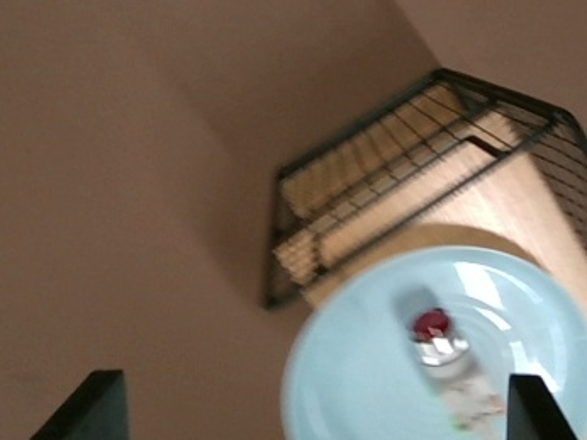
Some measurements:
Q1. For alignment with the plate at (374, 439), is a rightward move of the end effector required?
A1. Yes.

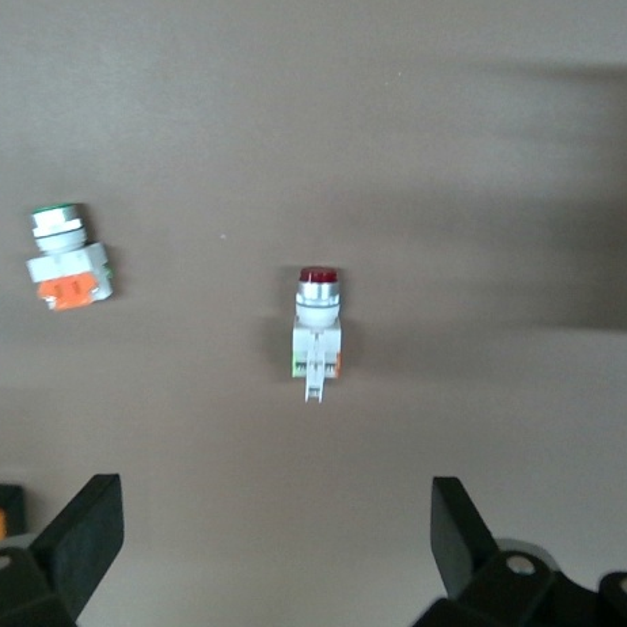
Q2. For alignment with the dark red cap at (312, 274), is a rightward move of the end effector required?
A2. Yes.

